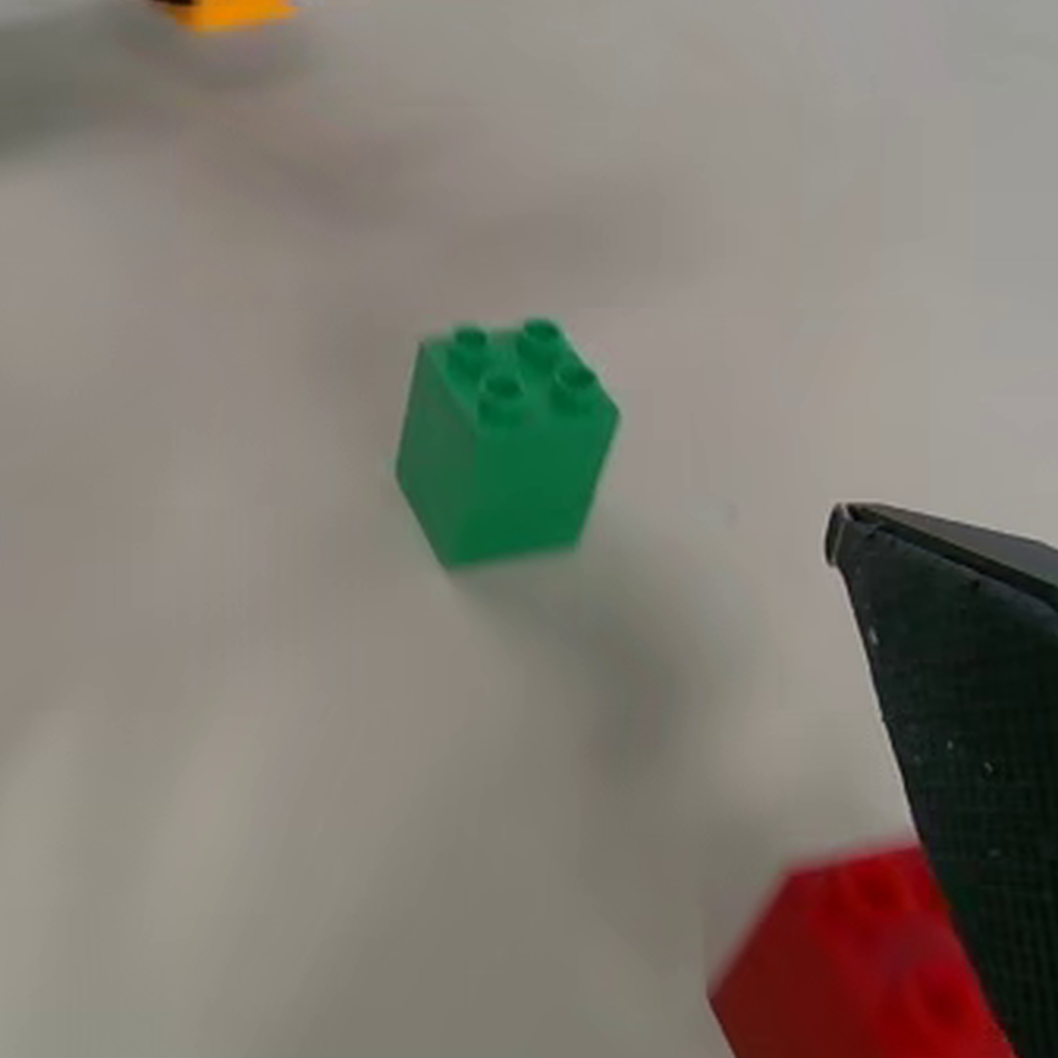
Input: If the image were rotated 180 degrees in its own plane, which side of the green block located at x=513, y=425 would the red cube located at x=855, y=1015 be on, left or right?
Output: Left.
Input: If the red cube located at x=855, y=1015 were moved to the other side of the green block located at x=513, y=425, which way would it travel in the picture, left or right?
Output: Left.
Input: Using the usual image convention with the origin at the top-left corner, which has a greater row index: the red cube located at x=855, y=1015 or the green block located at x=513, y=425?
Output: The red cube.
